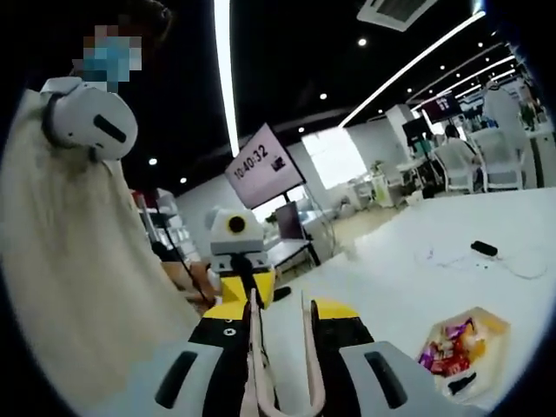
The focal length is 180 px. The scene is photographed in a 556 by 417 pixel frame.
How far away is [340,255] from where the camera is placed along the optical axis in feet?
2.944

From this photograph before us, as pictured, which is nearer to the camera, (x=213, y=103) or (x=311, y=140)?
(x=213, y=103)

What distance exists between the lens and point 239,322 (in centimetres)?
7.6

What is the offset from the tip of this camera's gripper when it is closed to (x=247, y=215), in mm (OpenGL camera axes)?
(-59, 54, -127)

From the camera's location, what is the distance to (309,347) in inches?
2.53

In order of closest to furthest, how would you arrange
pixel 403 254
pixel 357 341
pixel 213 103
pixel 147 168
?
1. pixel 357 341
2. pixel 403 254
3. pixel 213 103
4. pixel 147 168

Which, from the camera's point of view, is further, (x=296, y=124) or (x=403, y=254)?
(x=296, y=124)

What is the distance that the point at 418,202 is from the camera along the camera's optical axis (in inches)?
36.05

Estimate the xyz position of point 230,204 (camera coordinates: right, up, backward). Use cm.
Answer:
(-127.5, 26.9, -453.1)

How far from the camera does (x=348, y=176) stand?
17.078 ft

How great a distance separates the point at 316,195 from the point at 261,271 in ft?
16.649

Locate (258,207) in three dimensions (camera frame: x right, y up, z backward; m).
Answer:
(-0.151, 0.053, -1.219)

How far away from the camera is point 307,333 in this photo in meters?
0.075

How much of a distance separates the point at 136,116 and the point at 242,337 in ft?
9.397

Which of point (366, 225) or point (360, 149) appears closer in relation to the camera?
point (366, 225)

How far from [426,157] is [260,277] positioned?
4360 millimetres

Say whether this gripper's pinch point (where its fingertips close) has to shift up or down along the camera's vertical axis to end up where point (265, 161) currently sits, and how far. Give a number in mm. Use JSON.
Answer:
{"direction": "up", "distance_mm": 341}

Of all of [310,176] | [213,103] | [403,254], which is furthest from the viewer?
[310,176]

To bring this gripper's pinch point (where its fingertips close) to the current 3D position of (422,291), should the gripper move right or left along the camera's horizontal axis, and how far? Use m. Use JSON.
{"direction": "right", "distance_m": 0.375}

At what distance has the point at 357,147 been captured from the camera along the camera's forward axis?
5.222 metres

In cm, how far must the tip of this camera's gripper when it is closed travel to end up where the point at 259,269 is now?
8.8

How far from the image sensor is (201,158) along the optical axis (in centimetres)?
373.2

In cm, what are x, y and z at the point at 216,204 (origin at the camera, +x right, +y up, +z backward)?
(-164.4, 27.2, -450.5)

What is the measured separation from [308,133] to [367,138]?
6.534 feet

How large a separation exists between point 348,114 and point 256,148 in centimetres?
496.9

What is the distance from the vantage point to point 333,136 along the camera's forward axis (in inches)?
206.31

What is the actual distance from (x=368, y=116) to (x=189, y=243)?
6.408 m
